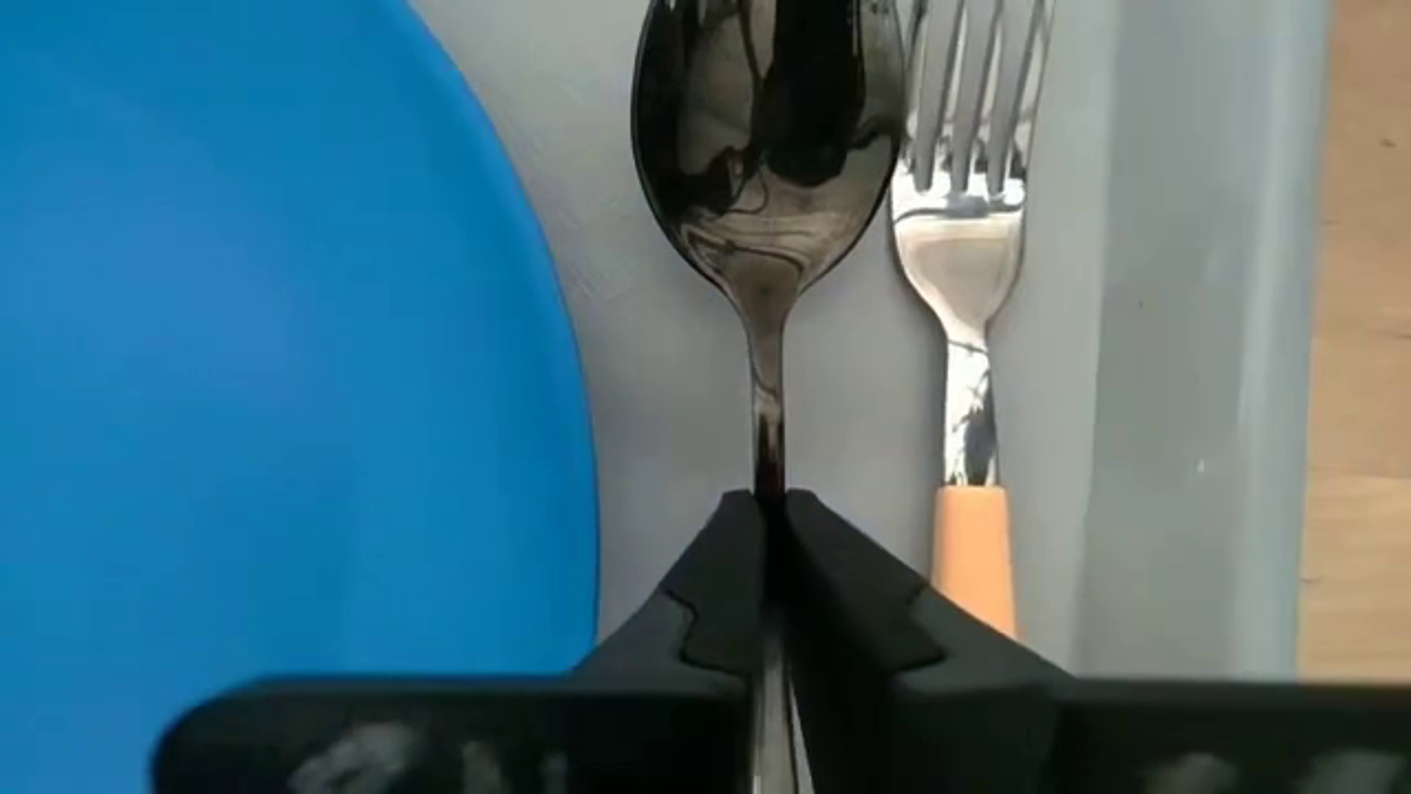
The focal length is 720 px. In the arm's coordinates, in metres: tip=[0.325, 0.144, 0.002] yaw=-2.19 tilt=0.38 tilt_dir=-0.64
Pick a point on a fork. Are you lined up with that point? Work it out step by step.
Fork: at (977, 36)
Where the gripper would land: (764, 505)
Offset right in the image ~ 0.042 m
Offset up in the image ~ 0.088 m
Image right, in the arm's axes = (cos(yaw), sin(yaw)) = (cos(-2.19), sin(-2.19)) = (-0.580, -0.814)
Image up, in the arm's axes = (-sin(yaw), cos(yaw)) = (0.814, -0.580)
Move = offset right * image right + offset up * image up = 0.042 * (-0.580, -0.814) + 0.088 * (0.814, -0.580) = (0.047, -0.085) m
Goal = tip + move = (0.325, 0.144) + (0.047, -0.085) = (0.372, 0.059) m
Distance to move = sqrt(0.047**2 + (-0.085)**2) = 0.097 m
Lined up (within 0.02 m)? 0.097 >= 0.02, so no
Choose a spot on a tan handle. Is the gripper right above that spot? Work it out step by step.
Tan handle: at (973, 565)
Where the gripper would land: (764, 505)
Offset right in the image ~ 0.039 m
Offset up in the image ~ -0.013 m
Image right, in the arm's axes = (cos(yaw), sin(yaw)) = (cos(-2.19), sin(-2.19)) = (-0.580, -0.814)
Image up, in the arm's axes = (-sin(yaw), cos(yaw)) = (0.814, -0.580)
Move = offset right * image right + offset up * image up = 0.039 * (-0.580, -0.814) + (-0.013) * (0.814, -0.580) = (-0.033, -0.024) m
Goal = tip + move = (0.325, 0.144) + (-0.033, -0.024) = (0.292, 0.120) m
Distance to move = sqrt((-0.033)**2 + (-0.024)**2) = 0.041 m
Lined up (within 0.02 m)? 0.041 >= 0.02, so no
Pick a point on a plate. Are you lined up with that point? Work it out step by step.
Plate: at (300, 503)
Where the gripper would land: (764, 505)
Offset right in the image ~ -0.081 m
Offset up in the image ~ 0.000 m
Image right, in the arm's axes = (cos(yaw), sin(yaw)) = (cos(-2.19), sin(-2.19)) = (-0.580, -0.814)
Image up, in the arm's axes = (-sin(yaw), cos(yaw)) = (0.814, -0.580)
Move = offset right * image right + offset up * image up = -0.081 * (-0.580, -0.814) + 0.000 * (0.814, -0.580) = (0.047, 0.066) m
Goal = tip + move = (0.325, 0.144) + (0.047, 0.066) = (0.372, 0.210) m
Distance to move = sqrt(0.047**2 + 0.066**2) = 0.081 m
Lined up (within 0.02 m)? 0.081 >= 0.02, so no
